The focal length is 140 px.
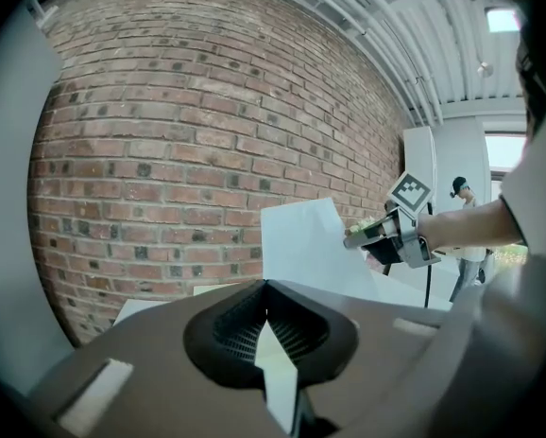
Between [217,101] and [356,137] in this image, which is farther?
[356,137]

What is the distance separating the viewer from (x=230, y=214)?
0.430 meters

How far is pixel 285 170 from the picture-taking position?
49.4cm

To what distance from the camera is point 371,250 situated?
0.257 m

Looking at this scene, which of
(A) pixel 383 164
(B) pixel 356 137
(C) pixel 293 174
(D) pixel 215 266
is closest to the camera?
(D) pixel 215 266

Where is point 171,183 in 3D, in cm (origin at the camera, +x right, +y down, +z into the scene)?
(-28.1, -9.8, 33.5)

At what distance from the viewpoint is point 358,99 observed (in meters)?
0.658

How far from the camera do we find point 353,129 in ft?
2.142

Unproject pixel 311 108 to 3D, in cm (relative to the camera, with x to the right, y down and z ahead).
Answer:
(16.8, -47.2, 50.3)

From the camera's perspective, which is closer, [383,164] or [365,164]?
[365,164]

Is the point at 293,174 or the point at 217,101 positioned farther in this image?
the point at 293,174

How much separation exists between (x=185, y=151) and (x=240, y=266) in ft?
1.317

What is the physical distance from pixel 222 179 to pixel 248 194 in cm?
9.6

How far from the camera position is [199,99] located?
12.55 inches

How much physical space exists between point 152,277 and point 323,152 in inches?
31.06

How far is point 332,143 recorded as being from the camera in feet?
1.925

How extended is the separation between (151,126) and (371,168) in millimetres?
1101

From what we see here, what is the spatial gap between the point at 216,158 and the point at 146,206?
24.4 centimetres

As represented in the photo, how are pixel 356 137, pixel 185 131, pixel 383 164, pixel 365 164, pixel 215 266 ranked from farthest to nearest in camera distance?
pixel 383 164
pixel 365 164
pixel 356 137
pixel 215 266
pixel 185 131

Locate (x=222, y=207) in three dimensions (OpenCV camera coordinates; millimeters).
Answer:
(-153, -34, 415)

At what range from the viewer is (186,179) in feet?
1.159

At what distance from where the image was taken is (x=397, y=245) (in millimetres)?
211

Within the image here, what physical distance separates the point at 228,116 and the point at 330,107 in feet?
1.664
